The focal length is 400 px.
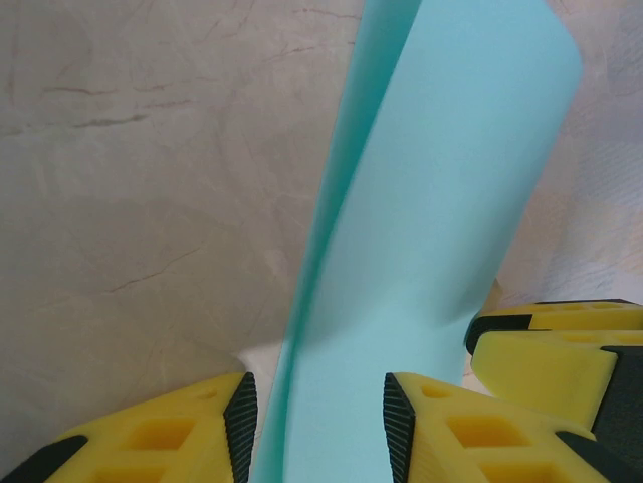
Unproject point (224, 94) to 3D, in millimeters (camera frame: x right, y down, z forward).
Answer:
(-16, -26, 69)

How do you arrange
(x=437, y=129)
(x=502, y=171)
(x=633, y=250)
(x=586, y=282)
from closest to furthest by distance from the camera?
(x=437, y=129), (x=502, y=171), (x=586, y=282), (x=633, y=250)

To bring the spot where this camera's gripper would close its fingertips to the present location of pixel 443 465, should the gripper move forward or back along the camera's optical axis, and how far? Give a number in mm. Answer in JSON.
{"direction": "back", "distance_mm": 38}

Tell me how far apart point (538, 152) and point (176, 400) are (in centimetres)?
14.9

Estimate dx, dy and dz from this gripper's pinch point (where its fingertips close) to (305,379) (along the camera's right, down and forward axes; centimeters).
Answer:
(-0.3, 0.1, 1.3)

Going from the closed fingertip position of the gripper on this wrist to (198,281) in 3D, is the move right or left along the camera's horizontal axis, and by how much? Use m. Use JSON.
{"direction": "left", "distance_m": 0.024}

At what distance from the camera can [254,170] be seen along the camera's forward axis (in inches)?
3.05

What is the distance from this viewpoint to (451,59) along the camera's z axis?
103 mm

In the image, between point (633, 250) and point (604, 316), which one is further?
point (633, 250)

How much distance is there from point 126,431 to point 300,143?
62mm

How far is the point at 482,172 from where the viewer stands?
0.424 feet

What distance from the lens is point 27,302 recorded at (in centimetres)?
6.0

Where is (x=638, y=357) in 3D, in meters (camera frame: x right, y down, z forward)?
(0.082, 0.029, 0.099)

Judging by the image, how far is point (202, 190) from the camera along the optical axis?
0.237ft

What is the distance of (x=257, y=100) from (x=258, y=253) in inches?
1.21

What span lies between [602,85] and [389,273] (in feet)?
0.458

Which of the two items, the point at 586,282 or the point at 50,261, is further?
the point at 586,282

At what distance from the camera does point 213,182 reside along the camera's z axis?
7.3cm

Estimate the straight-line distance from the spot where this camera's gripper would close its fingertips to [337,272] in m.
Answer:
0.029

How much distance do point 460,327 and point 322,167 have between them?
0.098 metres

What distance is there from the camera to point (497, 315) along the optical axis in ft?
0.508

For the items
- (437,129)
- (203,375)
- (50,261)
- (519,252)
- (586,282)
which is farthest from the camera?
(586,282)

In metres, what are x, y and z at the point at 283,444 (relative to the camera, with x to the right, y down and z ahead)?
(-0.009, 0.055, 0.108)

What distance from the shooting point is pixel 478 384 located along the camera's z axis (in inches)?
7.11

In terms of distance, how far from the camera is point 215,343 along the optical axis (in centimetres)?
8.4

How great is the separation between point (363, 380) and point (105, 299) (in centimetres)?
8.2

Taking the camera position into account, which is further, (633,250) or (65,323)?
(633,250)
